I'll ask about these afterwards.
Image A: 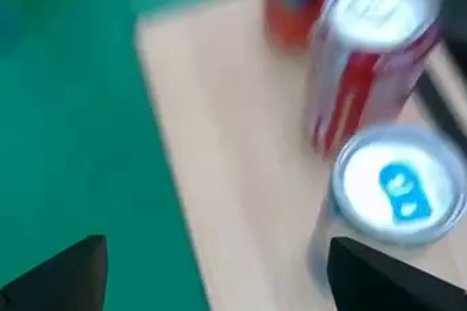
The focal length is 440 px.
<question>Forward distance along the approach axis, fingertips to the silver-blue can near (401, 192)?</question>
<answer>Roughly 0.076 m.</answer>
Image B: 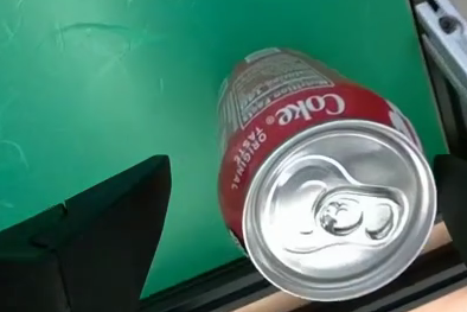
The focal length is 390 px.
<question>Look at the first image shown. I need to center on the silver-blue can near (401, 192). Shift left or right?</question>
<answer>Right.</answer>
